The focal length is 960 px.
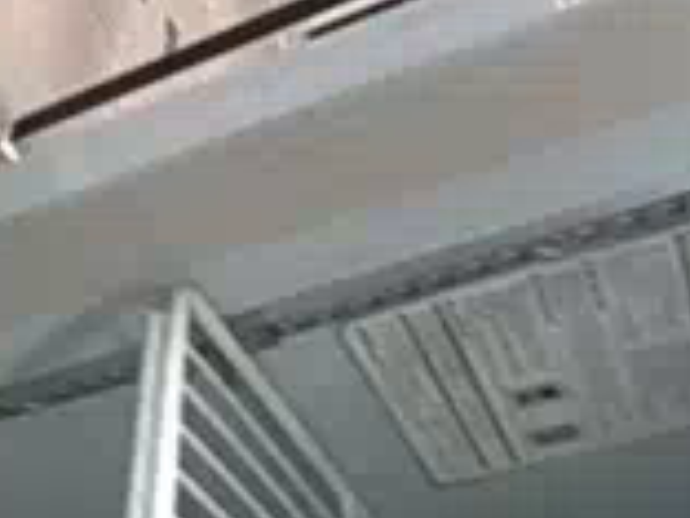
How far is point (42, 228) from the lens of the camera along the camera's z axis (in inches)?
13.44

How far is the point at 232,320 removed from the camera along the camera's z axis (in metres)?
0.380

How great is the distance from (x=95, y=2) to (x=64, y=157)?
1.489 m

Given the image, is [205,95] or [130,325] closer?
[205,95]

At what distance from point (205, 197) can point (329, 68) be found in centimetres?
6.3

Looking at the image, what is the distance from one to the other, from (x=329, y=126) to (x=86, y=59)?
1384 mm

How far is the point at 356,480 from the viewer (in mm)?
468

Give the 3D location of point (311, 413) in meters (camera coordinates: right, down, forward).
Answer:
(-0.016, 0.068, 0.426)

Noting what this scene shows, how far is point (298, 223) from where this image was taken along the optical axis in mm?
345

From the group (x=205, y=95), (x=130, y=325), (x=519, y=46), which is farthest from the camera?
(x=130, y=325)

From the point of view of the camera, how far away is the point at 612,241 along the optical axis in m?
0.359

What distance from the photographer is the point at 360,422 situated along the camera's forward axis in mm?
435

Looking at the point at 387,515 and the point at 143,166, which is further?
the point at 387,515

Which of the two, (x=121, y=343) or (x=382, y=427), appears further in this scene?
(x=382, y=427)

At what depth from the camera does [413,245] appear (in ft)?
1.171

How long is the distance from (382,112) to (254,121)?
4.2cm

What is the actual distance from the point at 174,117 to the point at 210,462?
0.121m

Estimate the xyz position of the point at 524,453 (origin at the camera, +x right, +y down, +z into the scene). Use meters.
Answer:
(0.082, 0.090, 0.460)

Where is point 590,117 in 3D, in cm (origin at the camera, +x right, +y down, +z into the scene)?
(7.9, -4.7, 31.9)

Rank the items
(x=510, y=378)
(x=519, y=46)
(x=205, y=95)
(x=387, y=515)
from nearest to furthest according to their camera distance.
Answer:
(x=519, y=46) < (x=205, y=95) < (x=510, y=378) < (x=387, y=515)

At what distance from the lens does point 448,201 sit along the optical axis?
0.343 meters

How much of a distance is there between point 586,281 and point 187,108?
163mm

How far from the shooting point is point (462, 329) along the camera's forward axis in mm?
392
